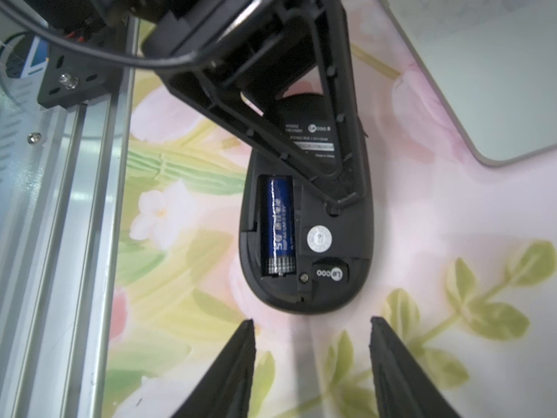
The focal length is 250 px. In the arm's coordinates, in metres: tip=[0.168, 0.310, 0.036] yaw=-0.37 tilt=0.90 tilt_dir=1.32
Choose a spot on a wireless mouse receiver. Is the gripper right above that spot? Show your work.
Wireless mouse receiver: pixel (330, 272)
Going straight down, the gripper lands at: (320, 328)
Offset right in the picture ≈ 0.007 m
Offset up in the picture ≈ 0.021 m
Picture right, in the arm's axes = (cos(yaw), sin(yaw)) = (cos(-0.37), sin(-0.37)) = (0.932, -0.362)
Picture up, in the arm's axes = (-sin(yaw), cos(yaw)) = (0.362, 0.932)
Move = offset right × picture right + offset up × picture up = 0.007 × (0.932, -0.362) + 0.021 × (0.362, 0.932) = (0.014, 0.017) m
New position = tip + move = (0.168, 0.310) + (0.014, 0.017) = (0.182, 0.327) m
Distance to move = √(0.014² + 0.017²) = 0.022 m
Lined up (within 0.02 m)? 0.022 ≥ 0.02, so no
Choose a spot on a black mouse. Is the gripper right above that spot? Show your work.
Black mouse: pixel (304, 243)
Going straight down, the gripper lands at: (320, 328)
Offset right in the picture ≈ -0.004 m
Offset up in the picture ≈ 0.032 m
Picture right, in the arm's axes = (cos(yaw), sin(yaw)) = (cos(-0.37), sin(-0.37)) = (0.932, -0.362)
Picture up, in the arm's axes = (-sin(yaw), cos(yaw)) = (0.362, 0.932)
Move = offset right × picture right + offset up × picture up = -0.004 × (0.932, -0.362) + 0.032 × (0.362, 0.932) = (0.008, 0.031) m
New position = tip + move = (0.168, 0.310) + (0.008, 0.031) = (0.176, 0.341) m
Distance to move = √(0.008² + 0.031²) = 0.032 m
Lined up (within 0.02 m)? 0.032 ≥ 0.02, so no
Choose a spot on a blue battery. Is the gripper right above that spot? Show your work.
Blue battery: pixel (281, 227)
Going straight down, the gripper lands at: (320, 328)
Offset right in the picture ≈ -0.014 m
Offset up in the picture ≈ 0.039 m
Picture right, in the arm's axes = (cos(yaw), sin(yaw)) = (cos(-0.37), sin(-0.37)) = (0.932, -0.362)
Picture up, in the arm's axes = (-sin(yaw), cos(yaw)) = (0.362, 0.932)
Move = offset right × picture right + offset up × picture up = -0.014 × (0.932, -0.362) + 0.039 × (0.362, 0.932) = (0.001, 0.041) m
New position = tip + move = (0.168, 0.310) + (0.001, 0.041) = (0.169, 0.351) m
Distance to move = √(0.001² + 0.041²) = 0.041 m
Lined up (within 0.02 m)? 0.041 ≥ 0.02, so no
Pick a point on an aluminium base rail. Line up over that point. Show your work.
Aluminium base rail: pixel (71, 243)
Going straight down, the gripper lands at: (320, 328)
Offset right in the picture ≈ -0.168 m
Offset up in the picture ≈ 0.044 m
Picture right, in the arm's axes = (cos(yaw), sin(yaw)) = (cos(-0.37), sin(-0.37)) = (0.932, -0.362)
Picture up, in the arm's axes = (-sin(yaw), cos(yaw)) = (0.362, 0.932)
Move = offset right × picture right + offset up × picture up = -0.168 × (0.932, -0.362) + 0.044 × (0.362, 0.932) = (-0.141, 0.102) m
New position = tip + move = (0.168, 0.310) + (-0.141, 0.102) = (0.027, 0.412) m
Distance to move = √((-0.141)² + 0.102²) = 0.174 m
Lined up before the move (within 0.02 m)? 0.174 ≥ 0.02, so no
